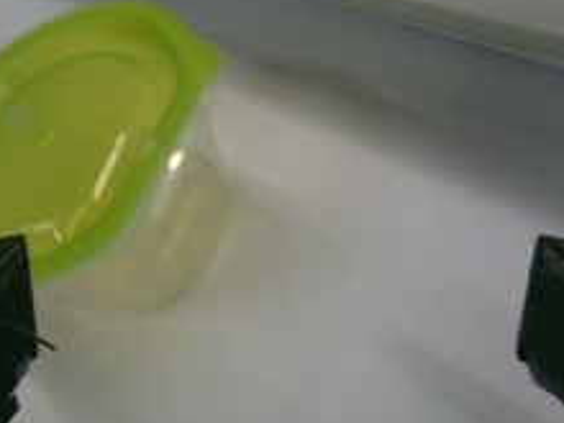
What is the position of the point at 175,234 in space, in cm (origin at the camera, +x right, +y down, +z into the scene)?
(-3.9, 0.9, 20.2)

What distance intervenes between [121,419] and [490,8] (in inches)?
6.88

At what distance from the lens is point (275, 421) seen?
156 mm

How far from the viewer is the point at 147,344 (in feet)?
0.599

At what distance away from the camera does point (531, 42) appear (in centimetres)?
17.8

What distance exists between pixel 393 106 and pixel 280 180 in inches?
1.82

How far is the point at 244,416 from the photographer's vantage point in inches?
6.28

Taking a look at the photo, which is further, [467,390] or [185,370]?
[185,370]

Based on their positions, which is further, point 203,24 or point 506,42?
point 203,24

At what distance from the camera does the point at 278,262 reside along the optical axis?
0.182 meters

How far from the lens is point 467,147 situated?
0.591 ft

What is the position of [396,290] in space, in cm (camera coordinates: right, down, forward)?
(3.2, 2.3, 16.4)

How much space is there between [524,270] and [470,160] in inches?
1.53

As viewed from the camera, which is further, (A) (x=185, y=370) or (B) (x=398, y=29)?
(B) (x=398, y=29)

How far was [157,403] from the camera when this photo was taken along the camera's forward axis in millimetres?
171

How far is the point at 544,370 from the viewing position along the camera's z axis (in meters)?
0.090

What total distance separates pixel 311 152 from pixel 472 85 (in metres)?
0.057
